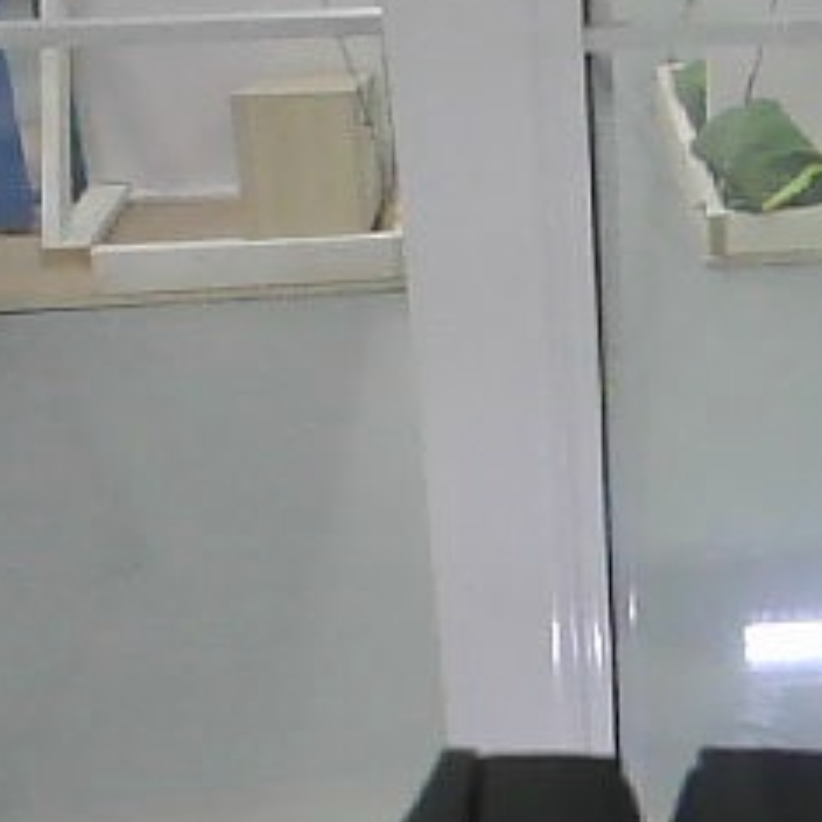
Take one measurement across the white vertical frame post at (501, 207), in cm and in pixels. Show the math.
Actual size ≈ 7.4 cm
Edge pixels: (403, 216), (588, 200)
Apparent size = √((588 − 403)² + (216 − 200)²) = 186 px
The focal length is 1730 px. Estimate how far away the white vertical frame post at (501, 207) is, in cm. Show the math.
Depth = focal length × actual size / apparent size = 1730 × 7.4 / 186 = 68.8 cm
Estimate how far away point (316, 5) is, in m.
0.69
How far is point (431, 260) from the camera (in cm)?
69.9
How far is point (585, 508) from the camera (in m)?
0.75
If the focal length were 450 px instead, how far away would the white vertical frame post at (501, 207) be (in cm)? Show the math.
Depth = focal length × actual size / apparent size = 450 × 7.4 / 186 = 17.9 cm
